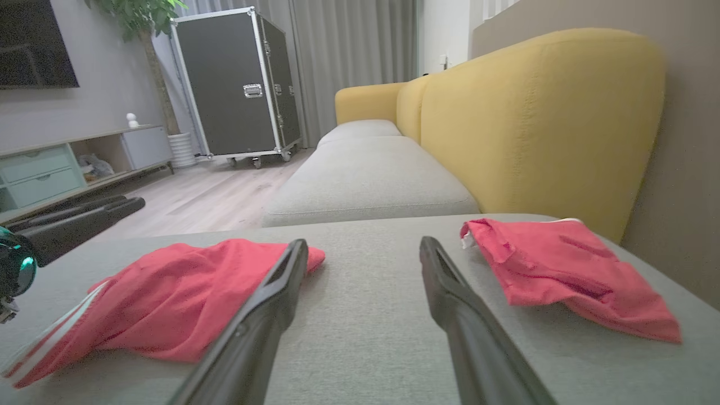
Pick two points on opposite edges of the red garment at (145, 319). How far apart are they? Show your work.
True size ~ 9.4 cm
Edge pixels: (137, 260), (151, 357)
Apparent size = sqrt((151 - 137)**2 + (357 - 260)**2) = 98 px
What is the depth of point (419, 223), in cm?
45.9
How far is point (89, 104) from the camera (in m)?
2.274
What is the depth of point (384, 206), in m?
0.667
